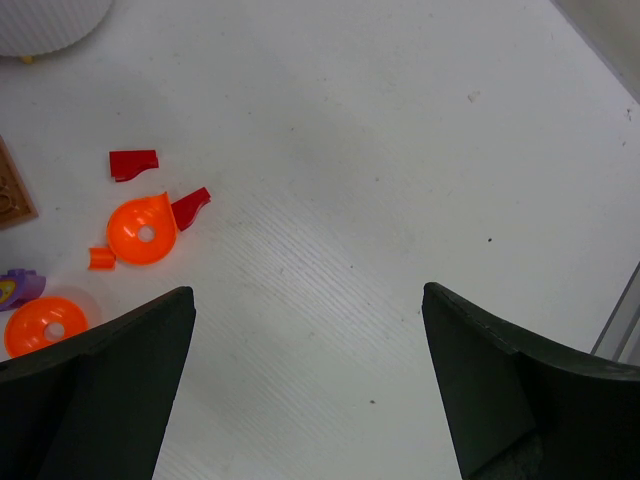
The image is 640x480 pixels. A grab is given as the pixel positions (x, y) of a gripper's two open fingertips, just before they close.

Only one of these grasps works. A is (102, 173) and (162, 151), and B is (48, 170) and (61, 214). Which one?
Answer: A

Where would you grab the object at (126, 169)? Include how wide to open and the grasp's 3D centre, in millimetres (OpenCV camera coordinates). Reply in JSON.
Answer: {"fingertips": [[105, 181], [159, 148]], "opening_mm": 47, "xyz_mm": [-143, -59, 298]}

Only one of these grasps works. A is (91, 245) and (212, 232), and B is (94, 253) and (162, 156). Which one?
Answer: A

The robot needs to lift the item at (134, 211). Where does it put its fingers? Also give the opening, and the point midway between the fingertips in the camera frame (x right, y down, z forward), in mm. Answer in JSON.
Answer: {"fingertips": [[153, 186], [176, 274]], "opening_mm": 69, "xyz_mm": [-118, -10, 296]}

